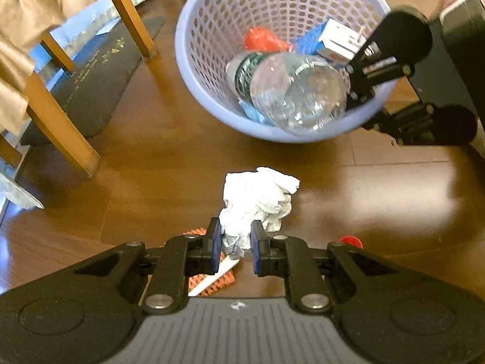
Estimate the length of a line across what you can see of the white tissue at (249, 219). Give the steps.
Real size ≈ 5.5 cm
Endpoints: (237, 258), (266, 168)
Size in pixels = sqrt((266 - 237)^2 + (258 - 168)^2) = 95 px
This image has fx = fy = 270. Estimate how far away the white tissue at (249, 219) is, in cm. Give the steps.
Depth = focal length * real size / size in pixels = 270 * 5.5 / 95 = 15.6 cm
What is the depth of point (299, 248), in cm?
9.3
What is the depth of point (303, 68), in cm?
17.4
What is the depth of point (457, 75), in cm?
13.6
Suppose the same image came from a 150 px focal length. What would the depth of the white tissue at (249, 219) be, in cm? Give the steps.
Depth = focal length * real size / size in pixels = 150 * 5.5 / 95 = 8.7 cm
